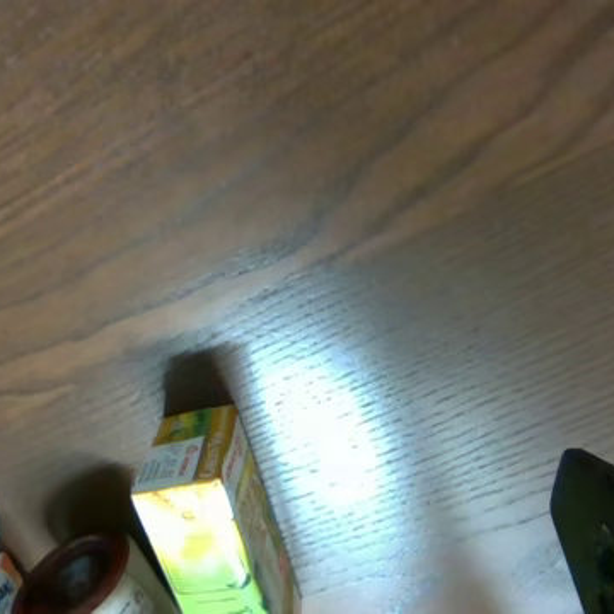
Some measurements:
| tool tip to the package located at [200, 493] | 5.1 inches |
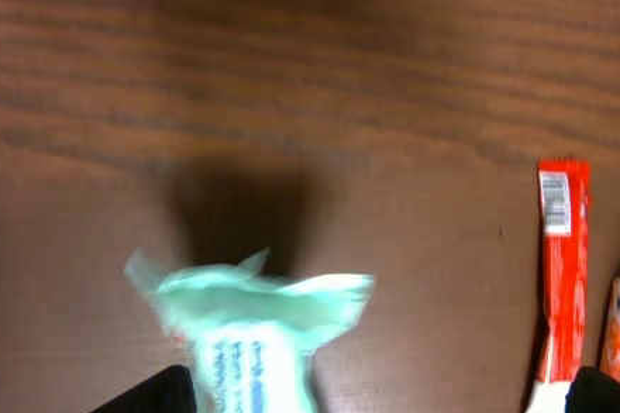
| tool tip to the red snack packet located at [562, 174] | 7.7 inches |
